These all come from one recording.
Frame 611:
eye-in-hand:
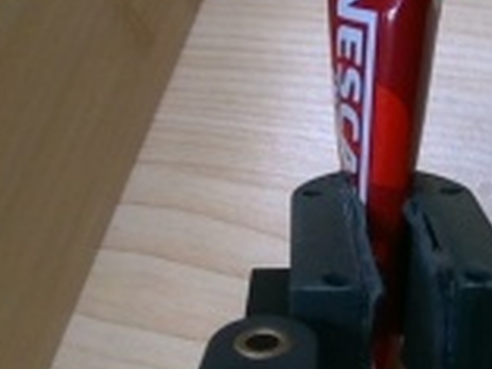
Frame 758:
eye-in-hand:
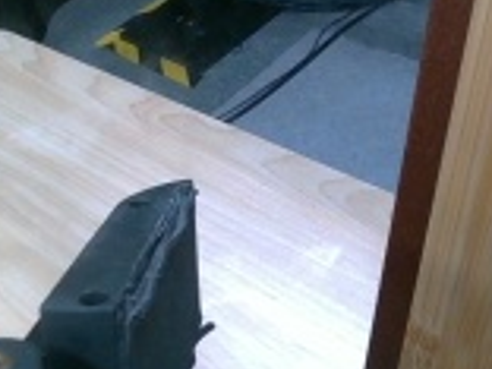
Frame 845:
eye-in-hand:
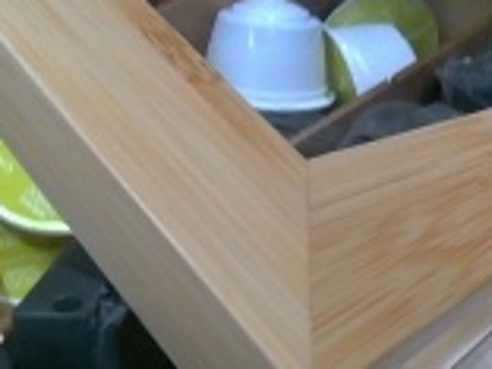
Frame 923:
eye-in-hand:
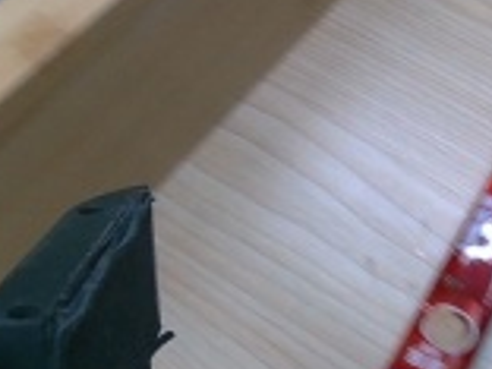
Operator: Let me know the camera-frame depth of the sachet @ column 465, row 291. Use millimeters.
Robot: About 209 millimetres from the camera.
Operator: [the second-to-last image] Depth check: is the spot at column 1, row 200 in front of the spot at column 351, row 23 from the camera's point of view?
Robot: Yep.
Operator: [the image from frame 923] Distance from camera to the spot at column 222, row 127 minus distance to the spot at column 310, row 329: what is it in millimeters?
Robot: Approximately 38 millimetres.
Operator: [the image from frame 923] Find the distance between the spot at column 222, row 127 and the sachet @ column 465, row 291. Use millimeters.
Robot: My estimate is 106 millimetres.
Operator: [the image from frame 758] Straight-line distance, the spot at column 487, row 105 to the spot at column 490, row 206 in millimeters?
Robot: That's roughly 12 millimetres.
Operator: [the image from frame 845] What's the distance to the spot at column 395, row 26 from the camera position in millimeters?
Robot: The depth is 262 millimetres.
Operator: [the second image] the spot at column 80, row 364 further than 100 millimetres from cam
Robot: Nope.
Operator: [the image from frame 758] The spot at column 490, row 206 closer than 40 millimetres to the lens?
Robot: Nope.
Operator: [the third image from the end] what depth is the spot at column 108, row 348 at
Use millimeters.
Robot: The camera is 71 millimetres from the spot at column 108, row 348.
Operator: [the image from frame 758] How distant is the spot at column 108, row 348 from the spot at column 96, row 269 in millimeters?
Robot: Close to 11 millimetres.
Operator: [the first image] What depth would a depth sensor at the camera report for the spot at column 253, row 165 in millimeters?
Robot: It's roughly 187 millimetres from the lens.
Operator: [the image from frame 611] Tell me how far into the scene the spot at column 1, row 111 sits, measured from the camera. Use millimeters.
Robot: Somewhere near 158 millimetres.
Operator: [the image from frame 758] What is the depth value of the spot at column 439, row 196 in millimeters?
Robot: I'd estimate 82 millimetres.
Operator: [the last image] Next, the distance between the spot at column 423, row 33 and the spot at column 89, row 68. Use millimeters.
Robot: The distance is about 145 millimetres.
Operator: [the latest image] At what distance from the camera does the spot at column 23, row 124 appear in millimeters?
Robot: Its depth is about 175 millimetres.
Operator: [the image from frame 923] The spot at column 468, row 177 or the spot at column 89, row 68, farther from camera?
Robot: The spot at column 468, row 177 is the more distant one.
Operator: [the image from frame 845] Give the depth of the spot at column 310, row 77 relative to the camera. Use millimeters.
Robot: 239 millimetres, roughly.
